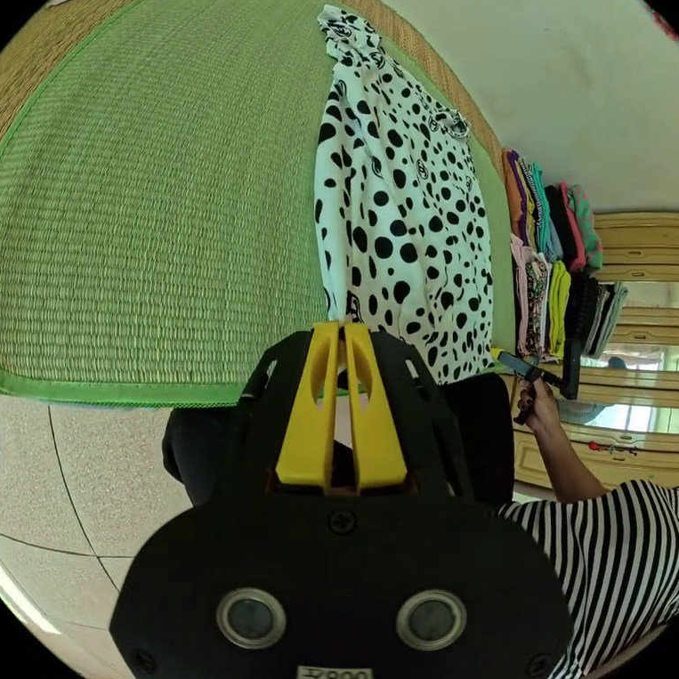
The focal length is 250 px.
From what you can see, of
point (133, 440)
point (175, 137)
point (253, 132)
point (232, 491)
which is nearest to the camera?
point (232, 491)

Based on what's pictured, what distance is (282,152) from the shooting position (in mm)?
210

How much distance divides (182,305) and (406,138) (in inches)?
16.01

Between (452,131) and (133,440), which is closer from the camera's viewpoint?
(452,131)

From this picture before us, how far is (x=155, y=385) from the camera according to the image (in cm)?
15.5

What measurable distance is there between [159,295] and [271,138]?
18.8 cm

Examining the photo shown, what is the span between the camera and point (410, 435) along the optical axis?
0.07 meters

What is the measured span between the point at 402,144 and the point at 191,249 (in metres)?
0.35

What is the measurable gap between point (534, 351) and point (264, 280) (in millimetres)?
958

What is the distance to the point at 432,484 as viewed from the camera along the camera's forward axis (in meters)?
0.06

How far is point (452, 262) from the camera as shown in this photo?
0.41 meters

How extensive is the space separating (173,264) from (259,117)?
0.18 metres

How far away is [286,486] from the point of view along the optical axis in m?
0.06

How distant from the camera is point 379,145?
26.6 cm

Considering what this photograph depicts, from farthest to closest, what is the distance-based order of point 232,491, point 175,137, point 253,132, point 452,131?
point 452,131 → point 253,132 → point 175,137 → point 232,491

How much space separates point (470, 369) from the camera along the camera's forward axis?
47.3 cm

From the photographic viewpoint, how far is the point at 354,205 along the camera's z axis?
0.25 m

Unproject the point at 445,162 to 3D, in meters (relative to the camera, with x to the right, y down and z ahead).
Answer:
(0.221, -0.369, 0.418)

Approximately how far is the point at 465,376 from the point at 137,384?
51.3cm

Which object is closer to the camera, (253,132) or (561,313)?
(253,132)

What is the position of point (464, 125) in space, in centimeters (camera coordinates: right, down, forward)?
(30.6, -52.0, 42.9)

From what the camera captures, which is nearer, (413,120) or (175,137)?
(175,137)

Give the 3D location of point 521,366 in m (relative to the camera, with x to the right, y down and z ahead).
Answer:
(0.427, 0.064, 0.497)
